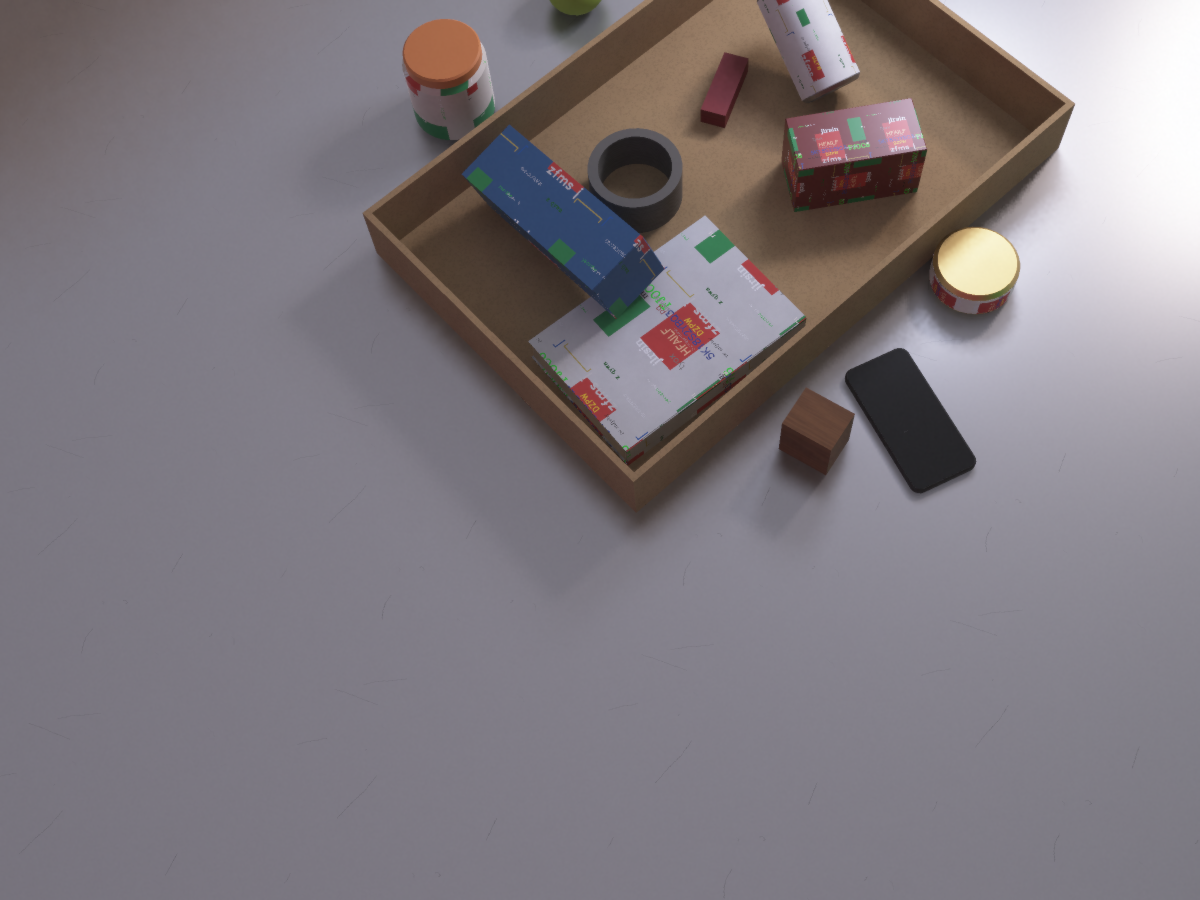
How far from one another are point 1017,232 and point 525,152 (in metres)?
0.507

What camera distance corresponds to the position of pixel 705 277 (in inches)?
58.35

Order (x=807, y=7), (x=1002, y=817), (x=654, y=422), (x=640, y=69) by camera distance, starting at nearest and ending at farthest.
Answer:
(x=1002, y=817)
(x=654, y=422)
(x=807, y=7)
(x=640, y=69)

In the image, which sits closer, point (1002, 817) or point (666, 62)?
point (1002, 817)

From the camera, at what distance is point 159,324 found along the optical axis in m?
1.537

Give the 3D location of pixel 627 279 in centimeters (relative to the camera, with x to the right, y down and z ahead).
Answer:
(2.6, -16.4, 143.6)

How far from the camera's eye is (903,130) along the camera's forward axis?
1492 millimetres

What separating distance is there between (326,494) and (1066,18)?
948 millimetres

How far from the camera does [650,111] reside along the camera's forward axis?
1.609 meters

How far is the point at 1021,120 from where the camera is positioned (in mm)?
1572

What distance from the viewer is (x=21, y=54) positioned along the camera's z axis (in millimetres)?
1693

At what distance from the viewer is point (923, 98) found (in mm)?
1597

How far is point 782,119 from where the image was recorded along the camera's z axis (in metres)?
1.596

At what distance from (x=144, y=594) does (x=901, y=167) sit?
2.789ft

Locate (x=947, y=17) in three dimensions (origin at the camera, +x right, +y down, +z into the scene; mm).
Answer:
(361, -450, 1555)

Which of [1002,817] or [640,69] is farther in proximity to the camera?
[640,69]

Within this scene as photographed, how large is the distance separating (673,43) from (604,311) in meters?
0.364
